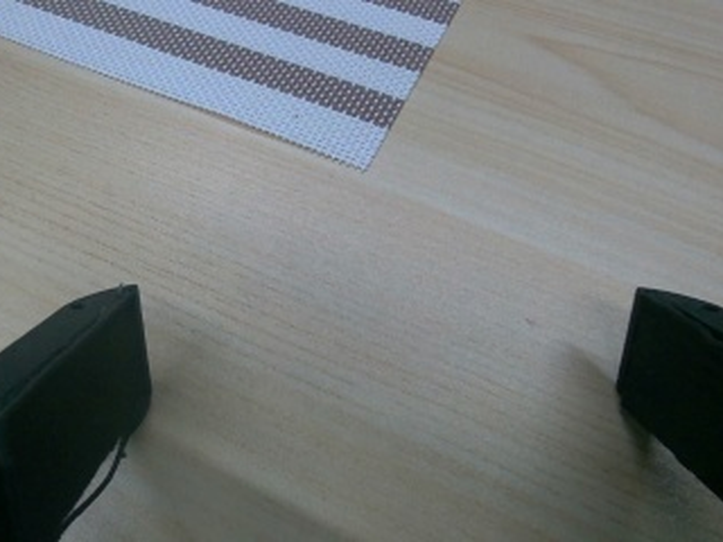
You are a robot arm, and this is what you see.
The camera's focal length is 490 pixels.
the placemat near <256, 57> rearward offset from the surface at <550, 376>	38 mm
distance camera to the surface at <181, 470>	88 mm
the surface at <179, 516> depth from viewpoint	84 mm
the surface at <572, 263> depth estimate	111 mm
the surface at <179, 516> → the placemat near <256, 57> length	116 mm
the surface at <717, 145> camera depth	129 mm
